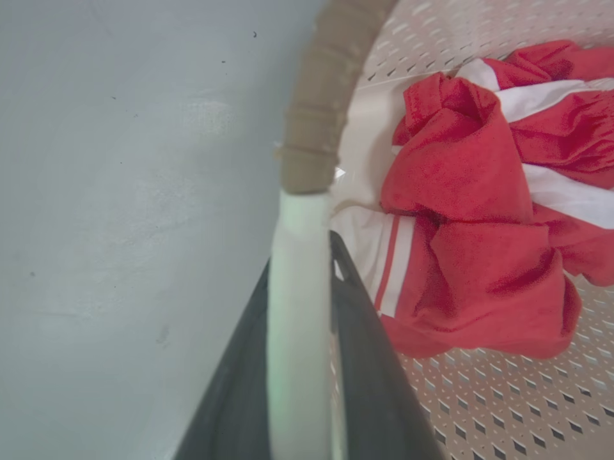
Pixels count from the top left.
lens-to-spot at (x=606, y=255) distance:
0.182 m
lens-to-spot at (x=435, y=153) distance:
0.173 m
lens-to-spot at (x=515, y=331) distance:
0.169 m
